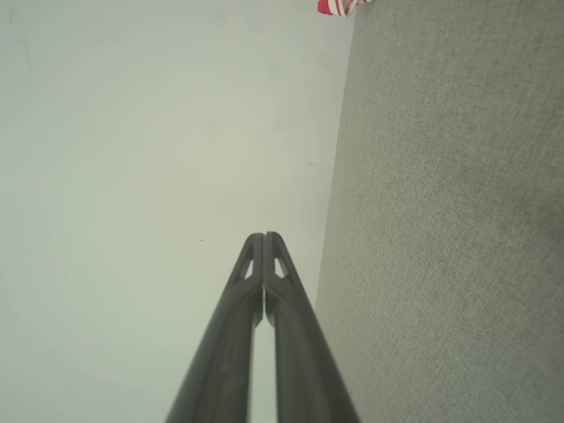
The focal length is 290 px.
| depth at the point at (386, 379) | 254 millimeters |
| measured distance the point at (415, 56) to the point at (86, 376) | 804 millimeters |
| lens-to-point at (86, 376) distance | 586 millimeters |
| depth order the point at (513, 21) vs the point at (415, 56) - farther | the point at (415, 56) |
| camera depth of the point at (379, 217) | 280 millimeters |
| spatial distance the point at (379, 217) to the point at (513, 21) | 170 millimeters |
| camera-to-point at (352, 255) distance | 349 millimeters |
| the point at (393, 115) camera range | 259 millimeters |
